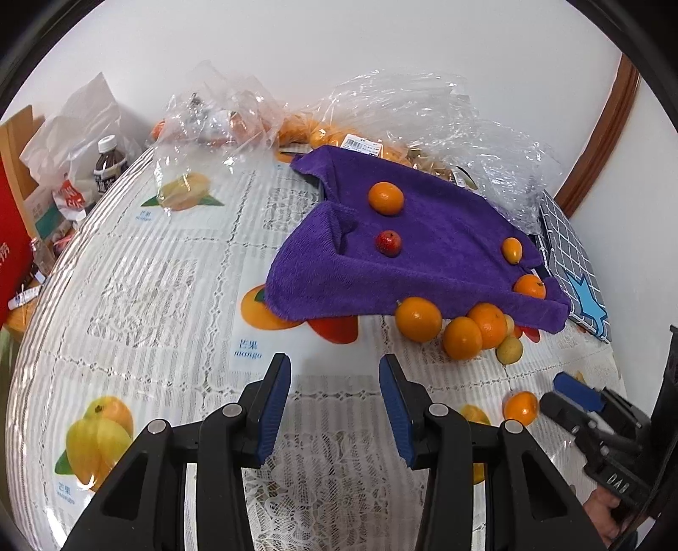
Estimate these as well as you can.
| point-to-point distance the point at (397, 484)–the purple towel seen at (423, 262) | 0.20 metres. |
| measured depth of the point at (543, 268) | 0.29 metres. |
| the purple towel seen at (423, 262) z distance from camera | 0.25 metres. |
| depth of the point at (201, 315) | 0.16 metres. |
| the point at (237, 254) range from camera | 0.19 metres. |
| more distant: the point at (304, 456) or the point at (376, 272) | The point at (376, 272). |
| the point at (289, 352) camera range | 0.16 metres. |
